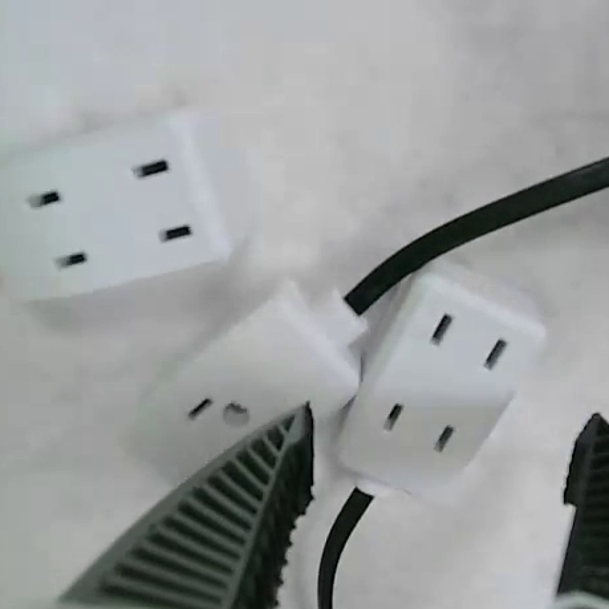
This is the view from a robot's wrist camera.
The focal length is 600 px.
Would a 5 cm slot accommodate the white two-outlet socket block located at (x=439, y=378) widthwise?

Yes

